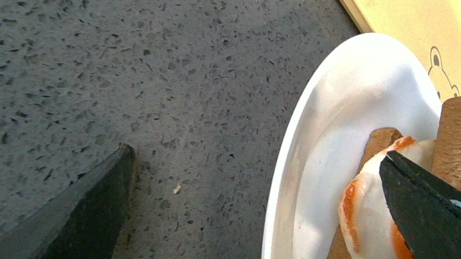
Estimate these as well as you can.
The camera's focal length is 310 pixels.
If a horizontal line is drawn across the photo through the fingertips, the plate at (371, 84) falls above it.
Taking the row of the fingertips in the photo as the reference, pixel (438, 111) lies above it.
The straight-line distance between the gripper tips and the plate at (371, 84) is 9.6cm.
